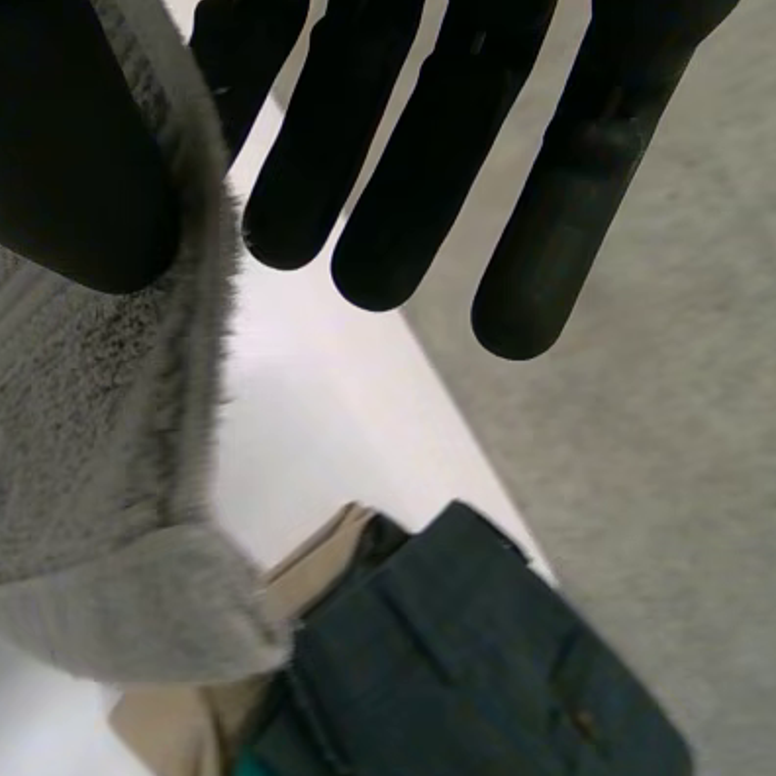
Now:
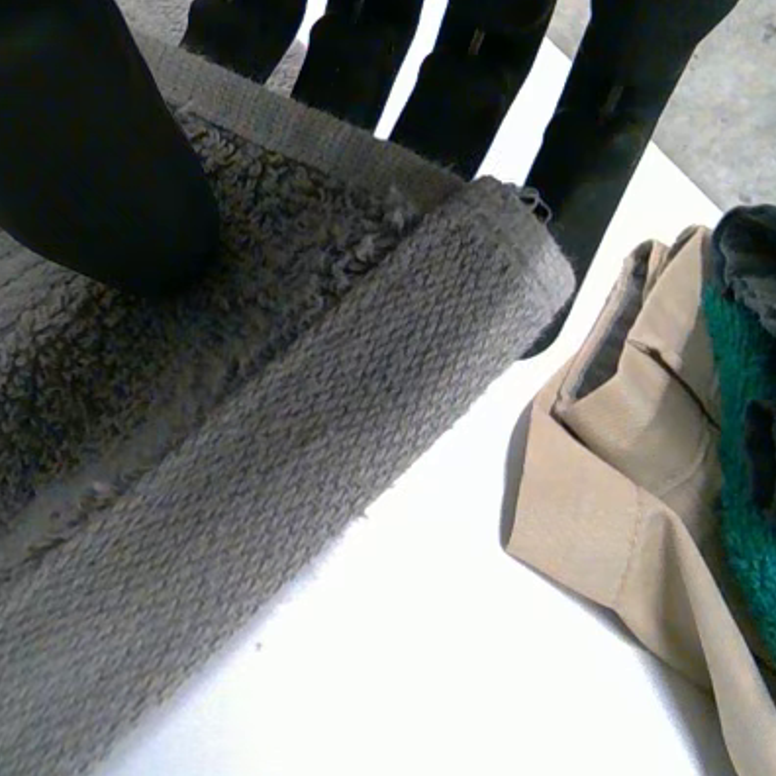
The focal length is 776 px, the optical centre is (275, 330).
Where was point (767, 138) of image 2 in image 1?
[525, 416]
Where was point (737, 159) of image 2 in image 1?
[504, 425]
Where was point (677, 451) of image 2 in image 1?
[246, 685]
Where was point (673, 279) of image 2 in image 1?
[324, 553]
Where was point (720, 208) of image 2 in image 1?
[487, 457]
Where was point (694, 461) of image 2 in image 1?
[255, 694]
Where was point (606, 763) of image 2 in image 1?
out of view
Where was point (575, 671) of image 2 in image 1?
out of view
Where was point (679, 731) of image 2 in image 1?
out of view
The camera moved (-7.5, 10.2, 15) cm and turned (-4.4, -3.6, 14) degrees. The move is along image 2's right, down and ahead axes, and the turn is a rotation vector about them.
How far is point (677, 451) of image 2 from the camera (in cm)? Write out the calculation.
In image 1: (246, 685)
Lens distortion: small
With the camera's turn undone = (246, 685) rotated by (4.4, 3.6, -14) degrees = (372, 607)
Shift in x = 372 − 677 = -305 px
Pixels from centre = 372 − 275 = 97 px
Depth = (focal length × move right − pixels from centre × move ahead) / shift = (776 × (-7.5) − 97 × 15) / (-305) = (-5820 − 1455) / (-305) = -7275 / (-305) = 23.9 cm
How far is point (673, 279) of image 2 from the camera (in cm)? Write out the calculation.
In image 1: (324, 553)
Lens distortion: small
With the camera's turn undone = (324, 553) rotated by (4.4, 3.6, -14) degrees = (416, 468)
Shift in x = 416 − 673 = -257 px
Pixels from centre = 416 − 275 = 141 px
Depth = (focal length × move right − pixels from centre × move ahead) / shift = (776 × (-7.5) − 141 × 15) / (-257) = (-5820 − 2115) / (-257) = -7935 / (-257) = 30.9 cm
